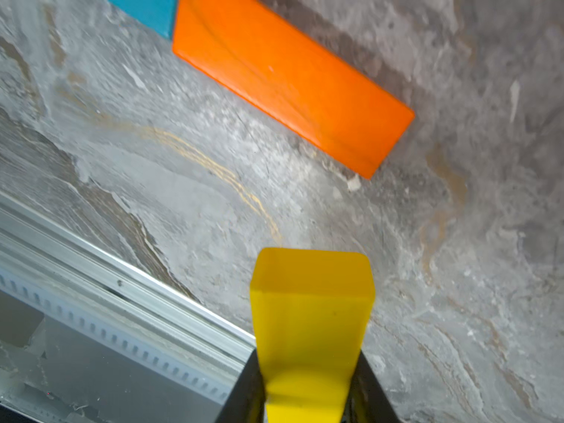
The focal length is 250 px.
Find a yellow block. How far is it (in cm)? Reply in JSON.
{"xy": [310, 287], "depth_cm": 6.2}
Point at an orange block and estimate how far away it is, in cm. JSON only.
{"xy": [236, 41], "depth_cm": 8.8}
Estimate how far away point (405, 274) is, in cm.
14.2
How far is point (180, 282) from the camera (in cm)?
18.3
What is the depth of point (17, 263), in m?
0.208
